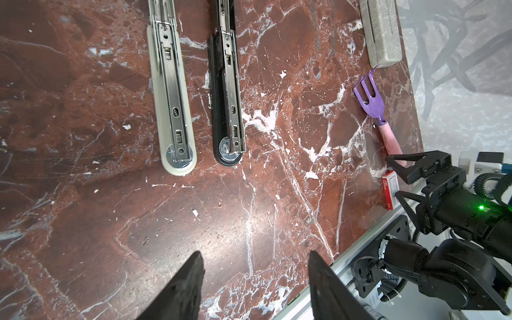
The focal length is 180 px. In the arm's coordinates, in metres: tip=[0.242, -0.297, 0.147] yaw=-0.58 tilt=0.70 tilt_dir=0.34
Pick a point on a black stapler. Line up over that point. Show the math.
Black stapler: pixel (224, 91)
Spot straight below the gripper: (200, 212)
Offset right in the picture ~ 0.019 m
Offset up in the picture ~ 0.134 m
Picture right, in the arm's axes = (cos(yaw), sin(yaw)) = (cos(-0.58), sin(-0.58)) = (0.836, -0.548)
Picture up, in the arm's axes = (-sin(yaw), cos(yaw)) = (0.548, 0.836)
Move = offset right * picture right + offset up * picture up = 0.019 * (0.836, -0.548) + 0.134 * (0.548, 0.836) = (0.089, 0.102) m
Goal = tip + move = (0.242, -0.297) + (0.089, 0.102) = (0.331, -0.195) m
Length of the move = sqrt(0.089**2 + 0.102**2) = 0.135 m
Lined up before moving (within 0.02 m)? 0.135 >= 0.02, so no
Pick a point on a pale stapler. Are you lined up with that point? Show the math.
Pale stapler: pixel (171, 91)
Spot straight below the gripper: (200, 212)
Offset right in the picture ~ -0.037 m
Offset up in the picture ~ 0.123 m
Picture right, in the arm's axes = (cos(yaw), sin(yaw)) = (cos(-0.58), sin(-0.58)) = (0.836, -0.548)
Picture up, in the arm's axes = (-sin(yaw), cos(yaw)) = (0.548, 0.836)
Move = offset right * picture right + offset up * picture up = -0.037 * (0.836, -0.548) + 0.123 * (0.548, 0.836) = (0.036, 0.123) m
Goal = tip + move = (0.242, -0.297) + (0.036, 0.123) = (0.278, -0.174) m
Length of the move = sqrt(0.036**2 + 0.123**2) = 0.128 m
Lined up (within 0.02 m)? 0.128 >= 0.02, so no
